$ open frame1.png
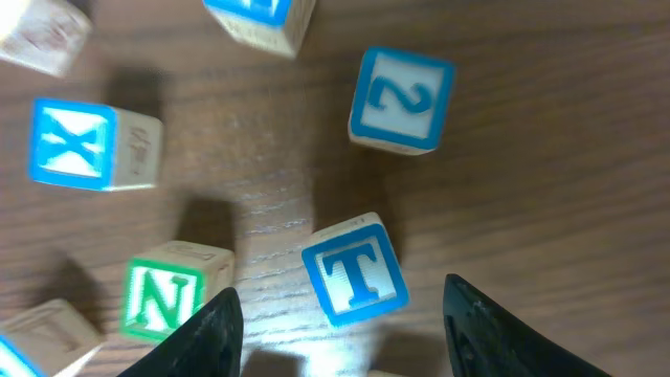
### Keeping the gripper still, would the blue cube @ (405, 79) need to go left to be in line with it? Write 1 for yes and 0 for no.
1

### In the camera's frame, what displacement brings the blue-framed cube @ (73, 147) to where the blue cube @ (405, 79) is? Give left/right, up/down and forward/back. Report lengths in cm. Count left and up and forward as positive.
(-11.7, 2.2, -0.7)

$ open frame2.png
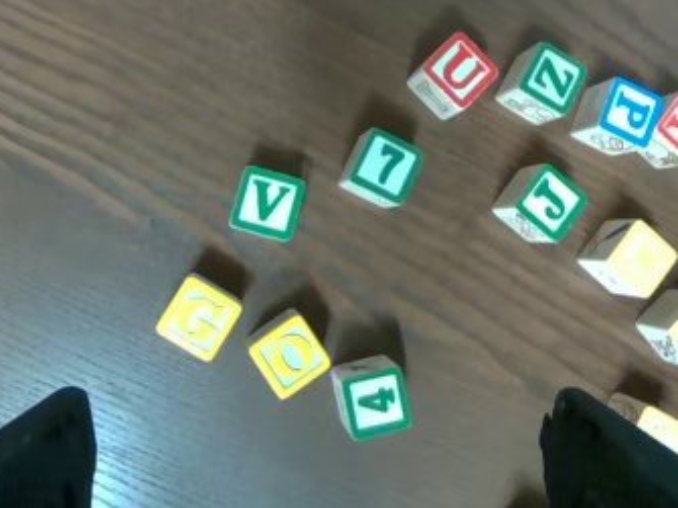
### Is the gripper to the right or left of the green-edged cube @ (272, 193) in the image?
right

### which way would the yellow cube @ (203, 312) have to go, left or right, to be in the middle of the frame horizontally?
right

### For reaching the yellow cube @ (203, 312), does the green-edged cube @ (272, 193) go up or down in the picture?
down

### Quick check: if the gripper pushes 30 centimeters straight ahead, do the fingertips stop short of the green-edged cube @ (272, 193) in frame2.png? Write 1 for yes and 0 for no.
0

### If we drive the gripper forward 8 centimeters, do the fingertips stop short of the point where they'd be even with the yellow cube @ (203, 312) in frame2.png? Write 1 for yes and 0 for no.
1

